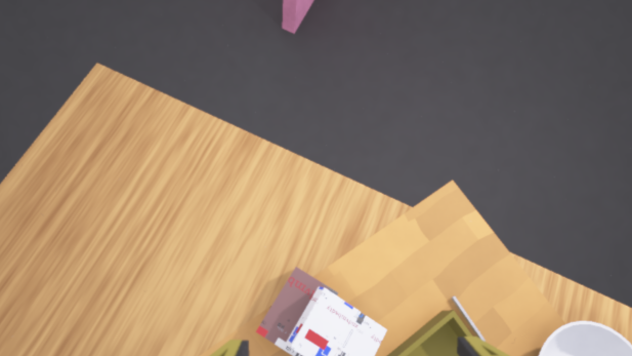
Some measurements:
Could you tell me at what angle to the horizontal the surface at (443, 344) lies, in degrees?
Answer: Approx. 0 degrees.
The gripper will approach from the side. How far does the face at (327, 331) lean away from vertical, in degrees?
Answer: Approx. 75 degrees.
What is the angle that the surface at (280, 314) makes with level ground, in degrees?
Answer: Approx. 0 degrees.
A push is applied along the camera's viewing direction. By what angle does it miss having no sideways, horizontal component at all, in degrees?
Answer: Approx. 22 degrees.
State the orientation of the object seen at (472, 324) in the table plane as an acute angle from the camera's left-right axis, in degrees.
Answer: Approx. 58 degrees.
